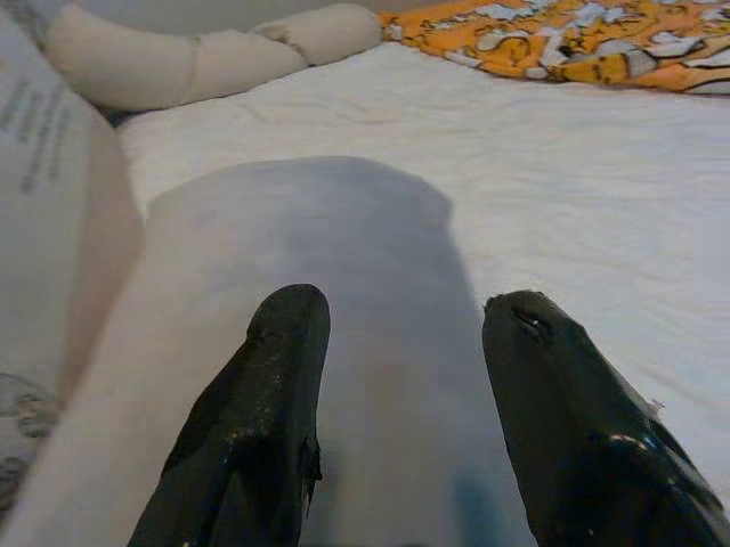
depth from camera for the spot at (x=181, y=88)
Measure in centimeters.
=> 94.1 cm
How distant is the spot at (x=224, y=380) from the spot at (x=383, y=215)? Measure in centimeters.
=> 21.2 cm
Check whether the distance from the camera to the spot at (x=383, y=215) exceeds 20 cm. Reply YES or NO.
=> YES
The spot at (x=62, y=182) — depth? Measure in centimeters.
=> 47.9 cm
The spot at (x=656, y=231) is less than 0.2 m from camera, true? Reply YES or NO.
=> NO
